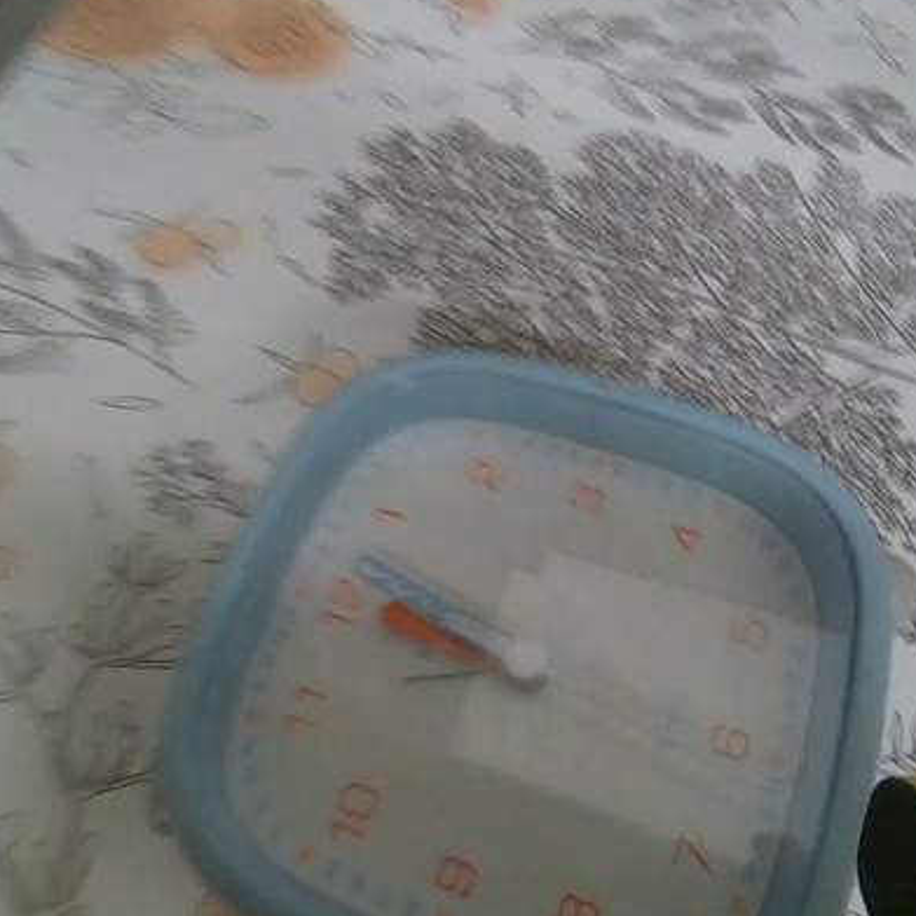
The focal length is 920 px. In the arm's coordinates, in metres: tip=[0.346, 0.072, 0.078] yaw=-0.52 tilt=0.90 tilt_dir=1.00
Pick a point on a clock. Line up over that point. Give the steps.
Clock: pixel (542, 703)
Where the gripper would land: (399, 847)
Offset right in the image ≈ 0.020 m
Offset up in the image ≈ 0.019 m
Image right, in the arm's axes = (cos(yaw), sin(yaw)) = (cos(-0.52), sin(-0.52)) = (0.868, -0.497)
Image up, in the arm's axes = (-sin(yaw), cos(yaw)) = (0.497, 0.868)
Move = offset right * image right + offset up * image up = 0.020 * (0.868, -0.497) + 0.019 * (0.497, 0.868) = (0.027, 0.007) m
New position = tip + move = (0.346, 0.072) + (0.027, 0.007) = (0.373, 0.079) m
Length of the move = sqrt(0.027^2 + 0.007^2) = 0.028 m
Lined up already (within 0.02 m)? 0.028 >= 0.02, so no
